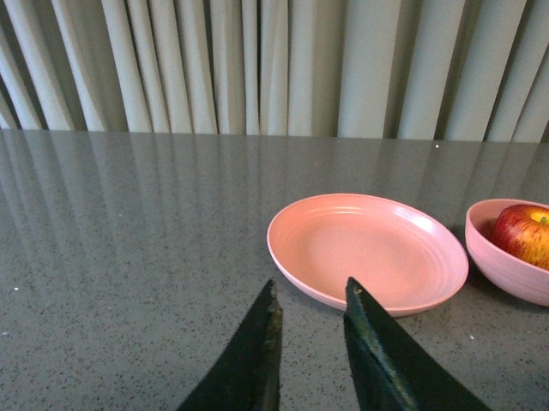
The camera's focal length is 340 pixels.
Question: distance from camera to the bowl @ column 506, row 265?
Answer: Close to 281 millimetres.

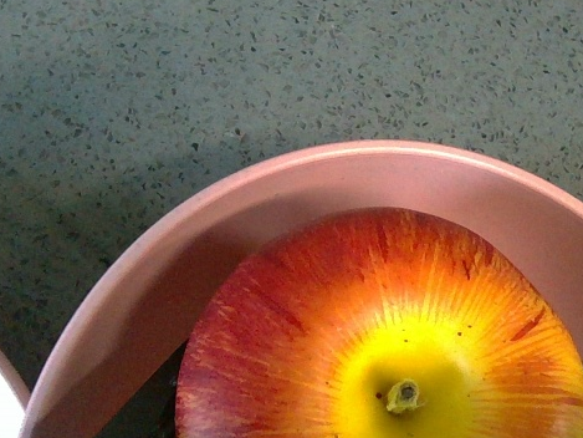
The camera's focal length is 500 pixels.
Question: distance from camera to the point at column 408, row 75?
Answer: Close to 178 millimetres.

